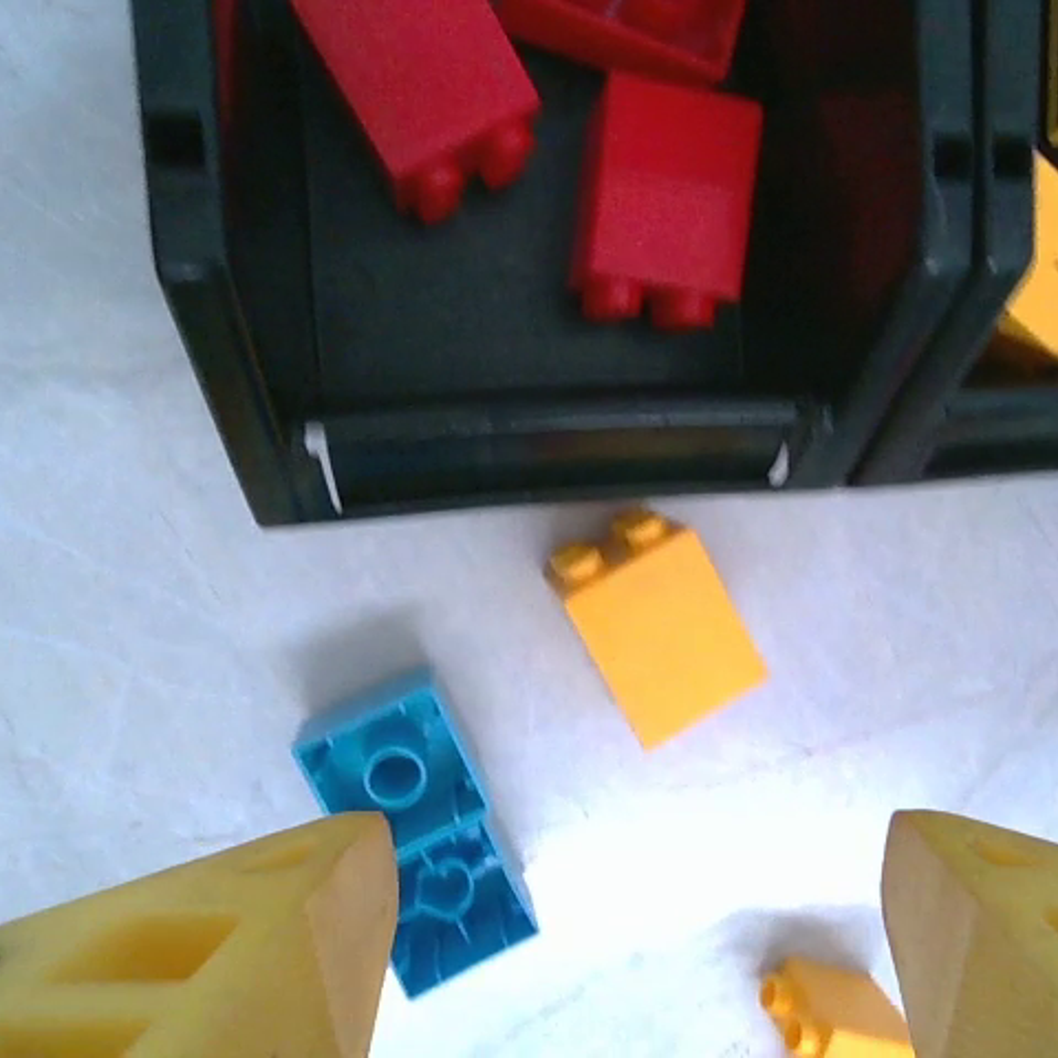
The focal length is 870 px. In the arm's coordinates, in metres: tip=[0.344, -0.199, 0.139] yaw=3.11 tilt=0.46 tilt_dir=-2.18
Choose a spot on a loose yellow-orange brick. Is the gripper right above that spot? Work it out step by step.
Loose yellow-orange brick: at (655, 629)
Going straight down, the gripper lands at: (504, 643)
Gap right in the image ~ 0.028 m
Gap up in the image ~ 0.008 m
Image right, in the arm's axes = (cos(yaw), sin(yaw)) = (cos(3.11), sin(3.11)) = (-1.000, 0.032)
Image up, in the arm's axes = (-sin(yaw), cos(yaw)) = (-0.032, -1.000)
Move = gap right * image right + gap up * image up = 0.028 * (-1.000, 0.032) + 0.008 * (-0.032, -1.000) = (-0.028, -0.007) m
Goal = tip + move = (0.344, -0.199) + (-0.028, -0.007) = (0.316, -0.206) m
Distance to move = sqrt((-0.028)**2 + (-0.007)**2) = 0.029 m
Lined up (within 0.02 m)? 0.029 >= 0.02, so no
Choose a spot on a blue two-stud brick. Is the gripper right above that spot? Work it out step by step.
Blue two-stud brick: at (419, 827)
Going straight down, the gripper lands at: (504, 643)
Gap right in the image ~ -0.022 m
Gap up in the image ~ -0.036 m
Image right, in the arm's axes = (cos(yaw), sin(yaw)) = (cos(3.11), sin(3.11)) = (-1.000, 0.032)
Image up, in the arm's axes = (-sin(yaw), cos(yaw)) = (-0.032, -1.000)
Move = gap right * image right + gap up * image up = -0.022 * (-1.000, 0.032) + (-0.036) * (-0.032, -1.000) = (0.023, 0.035) m
Goal = tip + move = (0.344, -0.199) + (0.023, 0.035) = (0.367, -0.164) m
Distance to move = sqrt(0.023**2 + 0.035**2) = 0.042 m
Lined up (within 0.02 m)? 0.042 >= 0.02, so no
